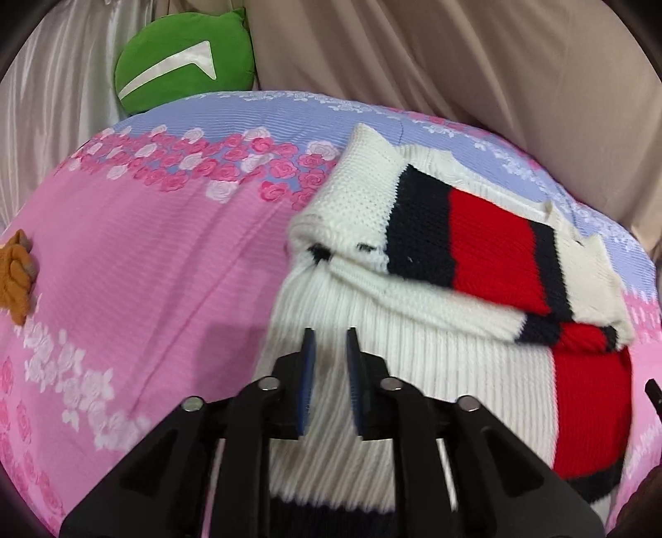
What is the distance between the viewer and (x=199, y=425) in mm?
57

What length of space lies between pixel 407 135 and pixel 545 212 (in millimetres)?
260

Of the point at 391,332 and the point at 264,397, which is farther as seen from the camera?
the point at 391,332

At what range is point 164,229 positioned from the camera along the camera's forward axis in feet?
0.647

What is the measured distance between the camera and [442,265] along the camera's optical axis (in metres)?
0.177

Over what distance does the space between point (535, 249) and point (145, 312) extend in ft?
1.198

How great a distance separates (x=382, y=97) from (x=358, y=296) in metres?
0.492

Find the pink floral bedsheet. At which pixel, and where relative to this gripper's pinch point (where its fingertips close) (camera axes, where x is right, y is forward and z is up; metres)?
(145, 269), offset (-0.153, 0.040, 0.035)

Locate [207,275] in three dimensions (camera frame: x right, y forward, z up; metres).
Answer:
(-0.091, 0.173, -0.004)

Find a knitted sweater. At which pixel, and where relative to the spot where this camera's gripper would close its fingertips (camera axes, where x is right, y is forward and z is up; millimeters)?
(435, 372), offset (66, 10, -29)

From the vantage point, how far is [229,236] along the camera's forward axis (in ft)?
0.647

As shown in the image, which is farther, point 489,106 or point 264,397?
point 489,106

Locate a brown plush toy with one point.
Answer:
[16, 277]

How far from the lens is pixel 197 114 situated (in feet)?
1.083

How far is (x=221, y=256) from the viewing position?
0.606 ft

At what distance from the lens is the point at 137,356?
13.2cm

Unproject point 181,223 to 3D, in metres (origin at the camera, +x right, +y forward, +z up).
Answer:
(-0.135, 0.202, 0.043)

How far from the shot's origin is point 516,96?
0.973 ft

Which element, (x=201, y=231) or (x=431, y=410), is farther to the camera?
(x=201, y=231)

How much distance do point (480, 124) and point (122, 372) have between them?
67.3cm

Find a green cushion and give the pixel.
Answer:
(181,62)
